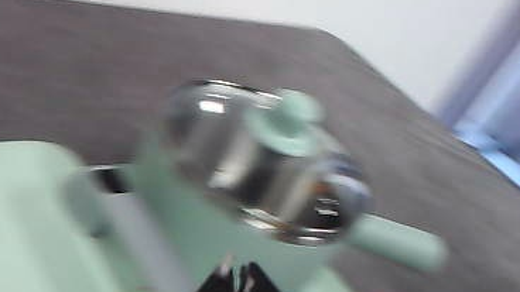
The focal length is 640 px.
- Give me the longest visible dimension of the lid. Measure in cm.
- approximately 15.1 cm
